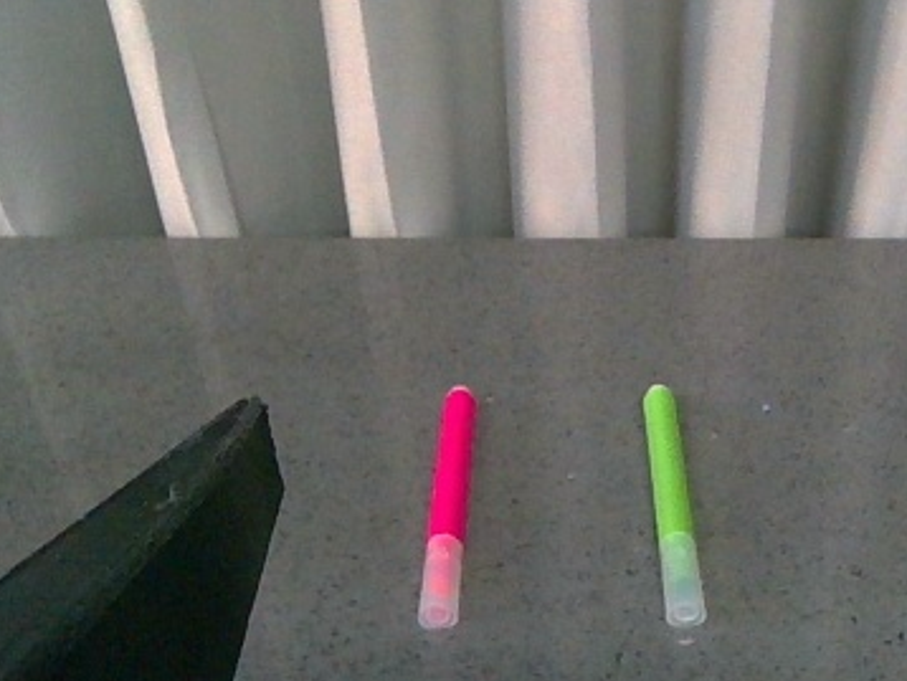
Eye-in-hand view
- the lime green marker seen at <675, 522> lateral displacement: 26 millimetres to the right
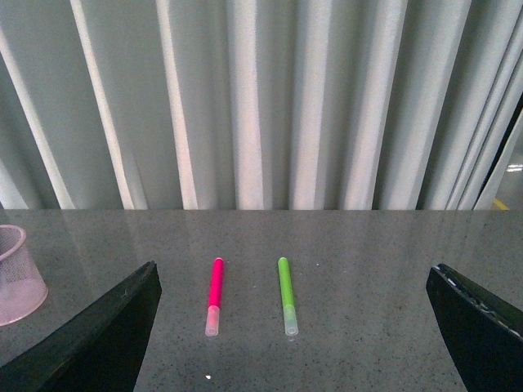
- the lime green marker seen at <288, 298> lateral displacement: 26 millimetres to the right
